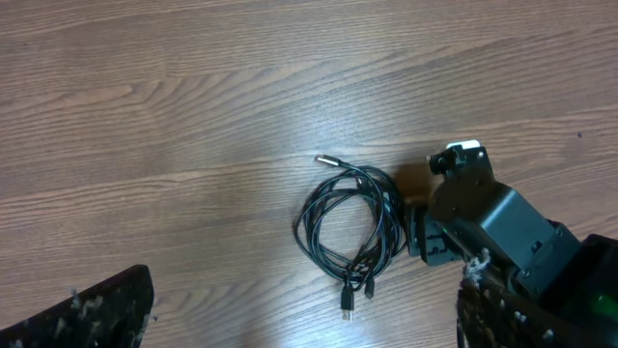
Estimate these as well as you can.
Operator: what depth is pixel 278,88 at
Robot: 43 cm
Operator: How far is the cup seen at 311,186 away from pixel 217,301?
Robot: not in the image
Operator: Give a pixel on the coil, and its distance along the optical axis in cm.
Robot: 387,227, 43 cm
